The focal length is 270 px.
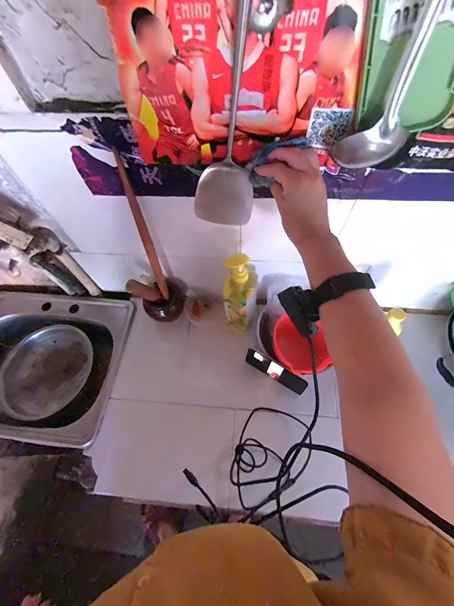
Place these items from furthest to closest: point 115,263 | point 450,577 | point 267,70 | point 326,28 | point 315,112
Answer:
point 115,263, point 315,112, point 267,70, point 326,28, point 450,577

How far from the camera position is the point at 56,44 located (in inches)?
12.32

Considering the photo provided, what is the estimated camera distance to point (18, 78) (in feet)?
1.111

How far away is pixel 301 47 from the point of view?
28.6 centimetres

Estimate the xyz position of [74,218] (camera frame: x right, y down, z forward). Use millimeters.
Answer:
(-341, -188, 593)

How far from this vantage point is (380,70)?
0.292 meters

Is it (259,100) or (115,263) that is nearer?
(259,100)

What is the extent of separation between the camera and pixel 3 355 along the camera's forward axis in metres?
0.796

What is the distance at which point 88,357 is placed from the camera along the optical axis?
31.59 inches

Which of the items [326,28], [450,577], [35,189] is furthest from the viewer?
[35,189]

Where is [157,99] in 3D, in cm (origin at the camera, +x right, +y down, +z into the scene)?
(-8.9, -26.0, 34.1)

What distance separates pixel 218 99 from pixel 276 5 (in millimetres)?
100

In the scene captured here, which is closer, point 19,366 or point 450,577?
point 450,577

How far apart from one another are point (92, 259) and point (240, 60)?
0.578m

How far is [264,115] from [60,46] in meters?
0.256

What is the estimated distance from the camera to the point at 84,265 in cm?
71.9

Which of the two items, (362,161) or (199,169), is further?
(199,169)

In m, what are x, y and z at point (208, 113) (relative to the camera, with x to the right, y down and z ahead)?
(-0.024, -0.247, 0.347)

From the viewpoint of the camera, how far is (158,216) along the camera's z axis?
1.761ft

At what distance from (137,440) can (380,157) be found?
751mm

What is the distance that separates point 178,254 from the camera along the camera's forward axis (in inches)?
25.50

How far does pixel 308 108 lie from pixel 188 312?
1.915 feet

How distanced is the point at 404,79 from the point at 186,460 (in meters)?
0.761
